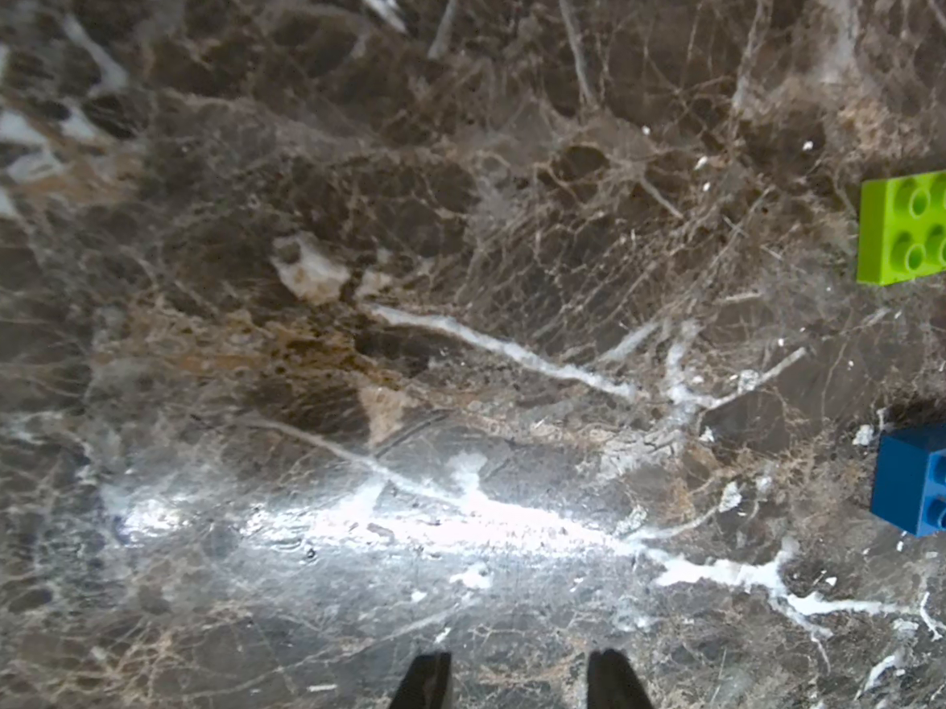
Sideways move to line up with the lime brick located at x=923, y=236, please. Round it.
Answer: right 0.14 metres
Could you tell me how far to the left or right the blue brick located at x=945, y=467 is from the fingers? Round it.
Answer: right 0.15 metres
In the image, to point at the lime brick located at x=923, y=236, up or down for the end effector?
Answer: up
What's the remaining forward stroke to the lime brick located at x=923, y=236? Round it.
Answer: 0.12 metres
